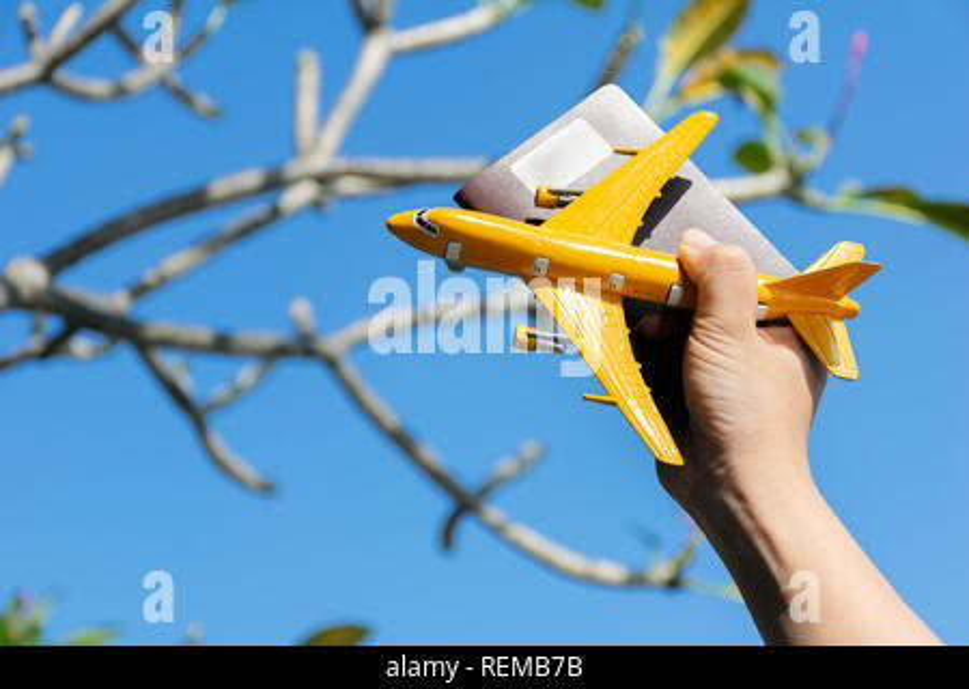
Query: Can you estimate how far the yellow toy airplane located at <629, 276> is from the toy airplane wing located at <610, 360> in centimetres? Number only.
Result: 3.9
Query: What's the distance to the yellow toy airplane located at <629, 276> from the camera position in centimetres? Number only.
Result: 57.6
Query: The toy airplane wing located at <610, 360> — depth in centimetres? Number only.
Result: 56.4
